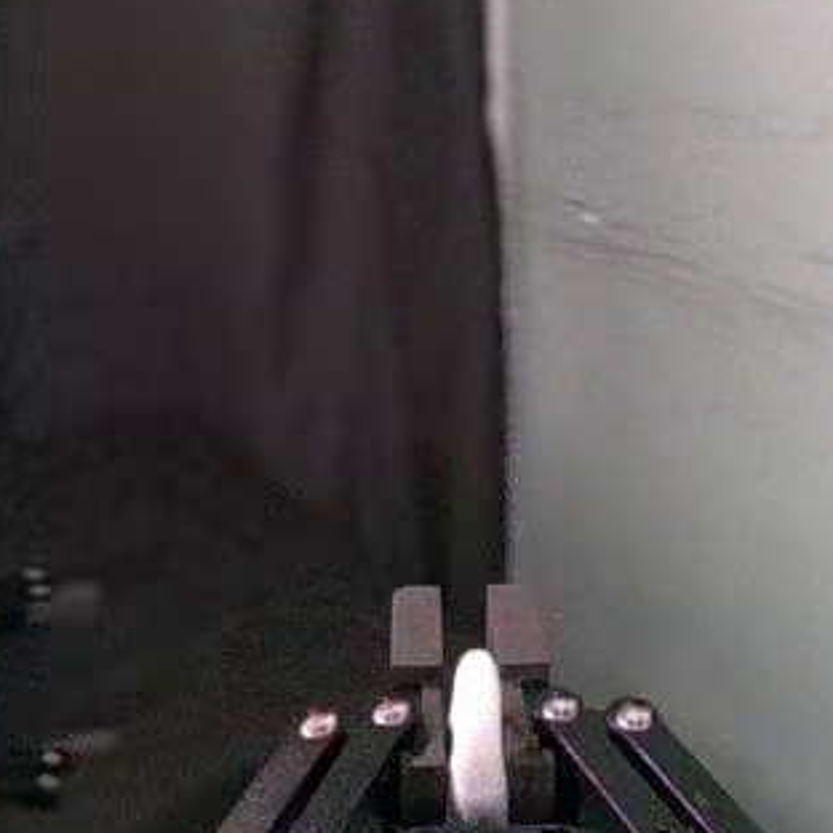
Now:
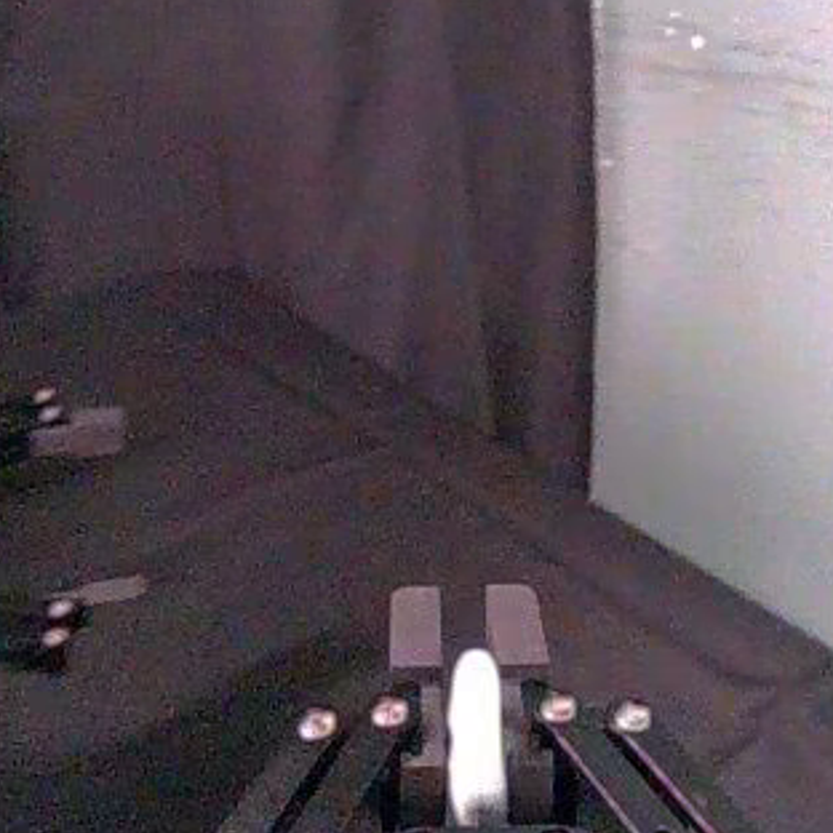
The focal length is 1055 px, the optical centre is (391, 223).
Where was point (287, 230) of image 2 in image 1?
[233, 373]
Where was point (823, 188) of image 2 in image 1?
[693, 348]
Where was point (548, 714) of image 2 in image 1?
on the gripper
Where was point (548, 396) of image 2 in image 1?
[467, 517]
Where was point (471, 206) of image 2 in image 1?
[397, 350]
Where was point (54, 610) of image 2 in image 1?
[48, 758]
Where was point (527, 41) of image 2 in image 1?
[445, 210]
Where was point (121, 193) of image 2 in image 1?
[85, 344]
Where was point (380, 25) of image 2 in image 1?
[317, 196]
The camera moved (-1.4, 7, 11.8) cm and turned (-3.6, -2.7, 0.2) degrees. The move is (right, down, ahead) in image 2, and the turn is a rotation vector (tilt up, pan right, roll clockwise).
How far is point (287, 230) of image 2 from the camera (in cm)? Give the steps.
Same point in image 1: (233, 373)
Lens distortion: small
Without the rotation = (233, 373) rotated by (3.6, 2.7, -0.2) degrees = (285, 306)
Parallax in y = 306 - 230 = 76 px
Pixels from centre = 306 - 223 = 83 px
Depth = (focal length * move down - pixels from centre * move ahead) / parallax = (1055 * 7 - 83 * 11.8) / 76 = (7385 - 979.4) / 76 = 6405.6 / 76 = 84.3 cm
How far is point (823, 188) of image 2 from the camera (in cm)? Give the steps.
Same point in image 1: (693, 348)
Lens distortion: small
Without the rotation = (693, 348) rotated by (3.6, 2.7, -0.2) degrees = (746, 281)
Parallax in y = 281 - 188 = 93 px
Pixels from centre = 281 - 223 = 58 px
Depth = (focal length * move down - pixels from centre * move ahead) / parallax = (1055 * 7 - 58 * 11.8) / 93 = (7385 - 684.4) / 93 = 6700.6 / 93 = 72.0 cm
